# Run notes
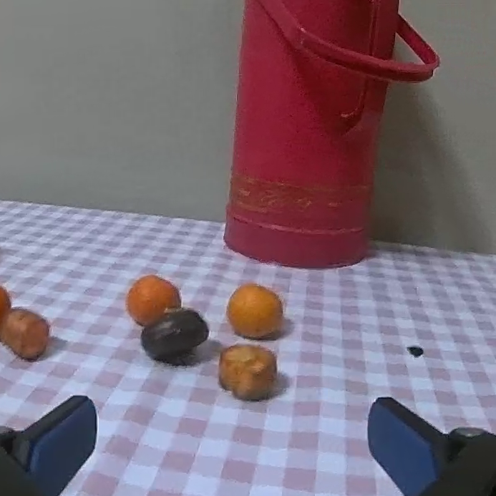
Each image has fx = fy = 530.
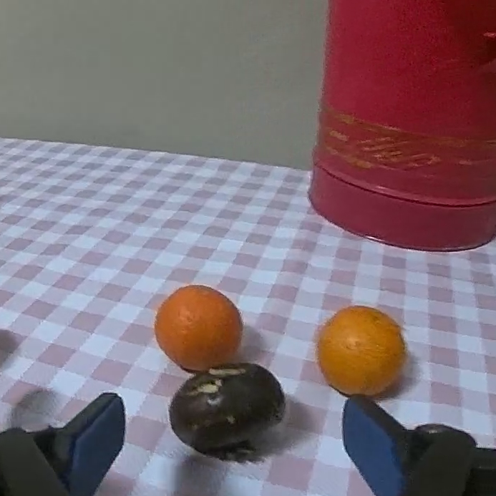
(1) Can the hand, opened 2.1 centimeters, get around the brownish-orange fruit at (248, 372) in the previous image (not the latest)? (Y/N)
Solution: N
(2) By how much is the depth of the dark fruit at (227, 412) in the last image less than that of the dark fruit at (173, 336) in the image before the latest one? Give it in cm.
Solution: 13.9
